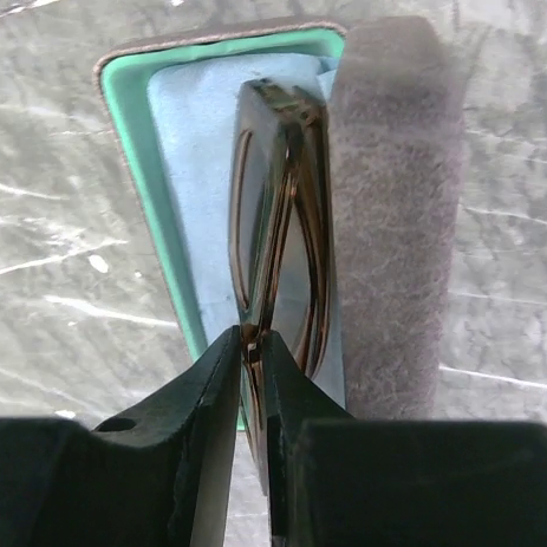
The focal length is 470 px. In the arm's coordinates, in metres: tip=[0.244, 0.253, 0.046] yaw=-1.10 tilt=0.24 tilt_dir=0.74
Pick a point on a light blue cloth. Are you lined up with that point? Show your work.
Light blue cloth: at (191, 95)
Spot straight below the gripper: (250, 338)
Error right in the image ≈ -0.019 m
Error up in the image ≈ 0.067 m
Image right, in the arm's axes = (cos(yaw), sin(yaw)) = (cos(-1.10), sin(-1.10)) = (0.454, -0.891)
Image up, in the arm's axes = (-sin(yaw), cos(yaw)) = (0.891, 0.454)
Move = error right × image right + error up × image up = -0.019 × (0.454, -0.891) + 0.067 × (0.891, 0.454) = (0.051, 0.047) m
Target = tip + move = (0.244, 0.253) + (0.051, 0.047) = (0.295, 0.300) m
Length of the move = √(0.051² + 0.047²) = 0.069 m
Lined up (within 0.02 m)? 0.069 ≥ 0.02, so no
